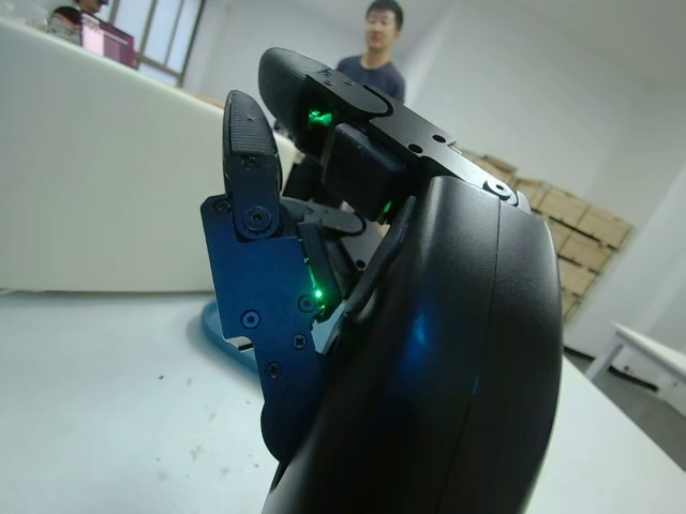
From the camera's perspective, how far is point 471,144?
10.610 feet

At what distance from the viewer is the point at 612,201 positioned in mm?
3030

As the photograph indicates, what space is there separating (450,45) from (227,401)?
11.821 feet

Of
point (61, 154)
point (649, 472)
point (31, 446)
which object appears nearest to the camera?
point (31, 446)

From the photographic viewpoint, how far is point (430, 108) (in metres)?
3.178

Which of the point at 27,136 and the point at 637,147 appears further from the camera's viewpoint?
the point at 637,147

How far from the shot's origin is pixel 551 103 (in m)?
3.029

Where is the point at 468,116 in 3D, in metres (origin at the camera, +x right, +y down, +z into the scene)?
(1.317, -1.339, 3.153)

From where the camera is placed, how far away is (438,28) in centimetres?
293.4

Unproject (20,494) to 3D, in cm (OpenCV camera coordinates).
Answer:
(-12.8, 9.9, 12.4)

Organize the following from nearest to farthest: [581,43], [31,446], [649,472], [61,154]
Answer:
[31,446], [61,154], [649,472], [581,43]

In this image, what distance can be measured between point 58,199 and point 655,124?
408.7 centimetres

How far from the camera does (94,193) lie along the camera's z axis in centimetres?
22.6

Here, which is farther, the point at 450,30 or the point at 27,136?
the point at 450,30

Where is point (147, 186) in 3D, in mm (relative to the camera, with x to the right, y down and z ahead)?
(-144, -51, 249)

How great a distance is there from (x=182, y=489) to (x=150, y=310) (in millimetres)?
147

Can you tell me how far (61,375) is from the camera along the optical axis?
7.10 inches

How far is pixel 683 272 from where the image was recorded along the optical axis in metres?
2.823

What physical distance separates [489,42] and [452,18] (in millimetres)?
395

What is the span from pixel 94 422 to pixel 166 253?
0.150 m

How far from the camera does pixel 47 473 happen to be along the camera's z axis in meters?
0.136

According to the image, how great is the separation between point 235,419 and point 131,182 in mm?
184
